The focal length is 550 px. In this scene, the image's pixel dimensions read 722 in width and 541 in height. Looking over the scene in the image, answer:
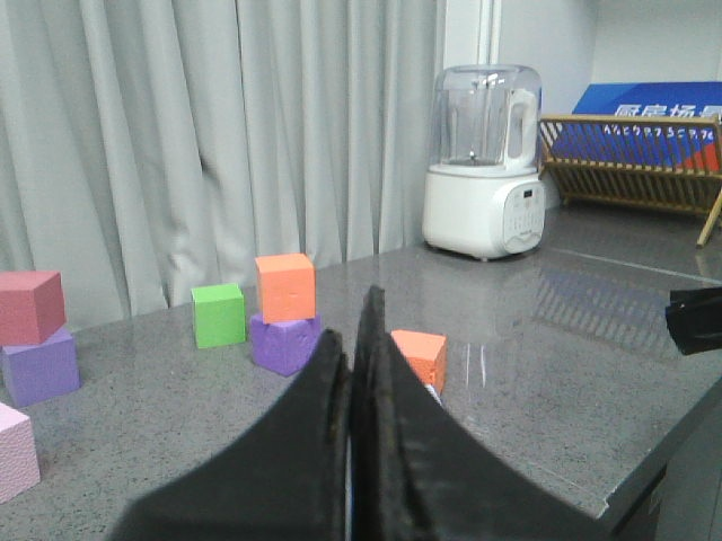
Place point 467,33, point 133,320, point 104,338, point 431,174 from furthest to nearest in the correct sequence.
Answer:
point 467,33 > point 431,174 > point 133,320 > point 104,338

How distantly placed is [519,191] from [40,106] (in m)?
0.779

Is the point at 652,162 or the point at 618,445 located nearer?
the point at 618,445

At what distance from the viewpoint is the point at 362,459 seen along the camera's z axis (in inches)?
3.89

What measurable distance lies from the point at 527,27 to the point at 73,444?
1.290 metres

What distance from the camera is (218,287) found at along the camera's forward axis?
73.8 centimetres

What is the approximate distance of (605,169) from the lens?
4.897 feet

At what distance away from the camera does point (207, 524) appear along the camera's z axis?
0.171ft

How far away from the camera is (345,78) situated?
0.994m

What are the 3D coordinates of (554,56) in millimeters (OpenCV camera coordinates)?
(512, -501, 1480)

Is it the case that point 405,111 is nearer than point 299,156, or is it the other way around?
point 299,156

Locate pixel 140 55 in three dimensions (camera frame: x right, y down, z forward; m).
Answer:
(-0.303, -0.260, 0.763)

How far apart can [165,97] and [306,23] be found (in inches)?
10.38

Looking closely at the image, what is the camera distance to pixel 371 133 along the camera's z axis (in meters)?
1.065

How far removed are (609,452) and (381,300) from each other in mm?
469

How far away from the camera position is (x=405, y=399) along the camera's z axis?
0.293 feet

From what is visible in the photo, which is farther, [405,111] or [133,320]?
[405,111]

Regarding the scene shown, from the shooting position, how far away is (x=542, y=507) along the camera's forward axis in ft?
0.202

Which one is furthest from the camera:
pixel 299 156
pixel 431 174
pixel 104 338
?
pixel 431 174

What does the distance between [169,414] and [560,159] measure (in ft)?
4.284

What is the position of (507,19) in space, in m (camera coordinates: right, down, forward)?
(0.335, -0.521, 1.285)

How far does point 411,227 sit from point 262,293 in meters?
0.638

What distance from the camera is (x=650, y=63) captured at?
1.539m
